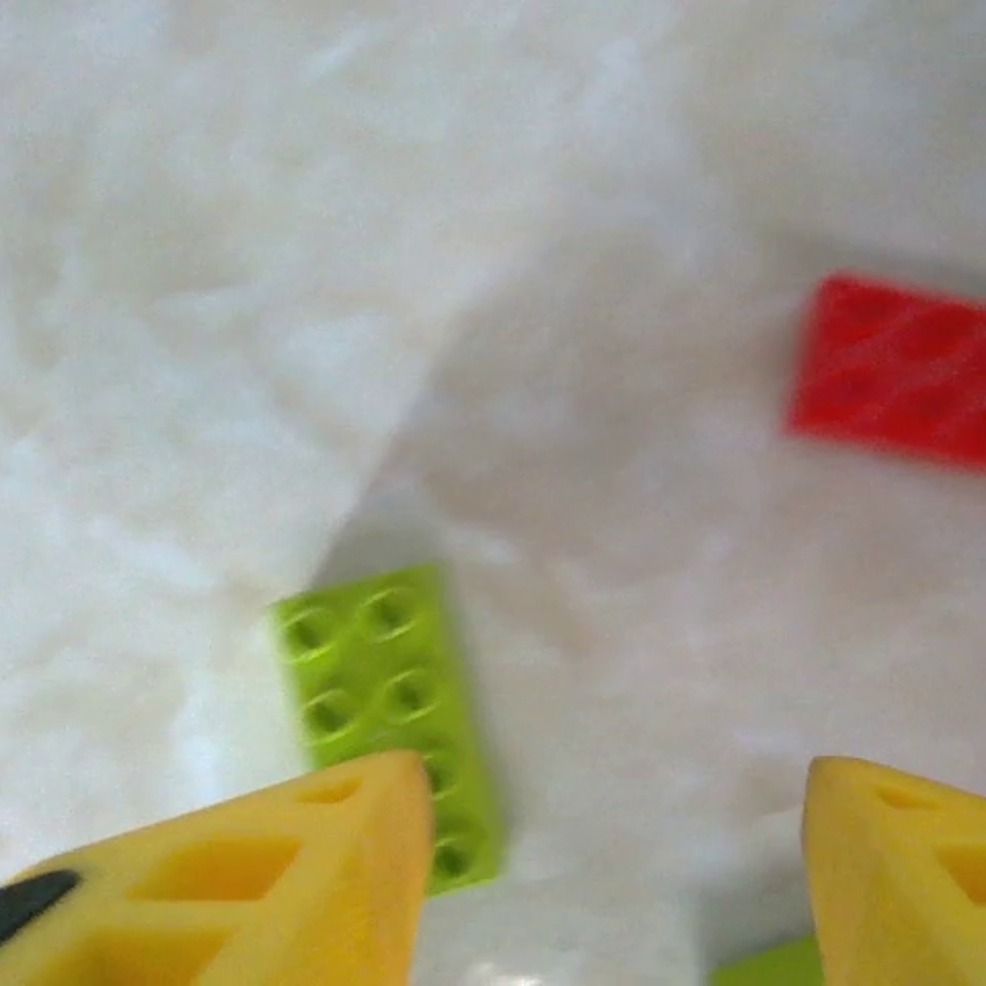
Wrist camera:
Query: Suppose the picture were reflected as in a mirror. Where would the gripper sit relative to the green brick at [389, 709], right or left?
1) right
2) left
Result: 2
Query: For someone standing across from the camera and looking straight back at it, is the red brick at [958, 378] to the left or right of the green brick at [389, 709]?
1) left
2) right
Result: 1
Query: Suppose the photo is turned upside down. Does the red brick at [958, 378] end up nearer the top than the green brick at [389, 709]?
1) yes
2) no
Result: 2
Query: Would a line sliding down from the top of the photo reach the green brick at [389, 709] before the red brick at [958, 378]?
1) yes
2) no
Result: 2
Query: If one sentence says the red brick at [958, 378] is not left of centre and another says the red brick at [958, 378] is not right of centre, which sentence is correct, the second or the first?
1) the second
2) the first
Result: 2
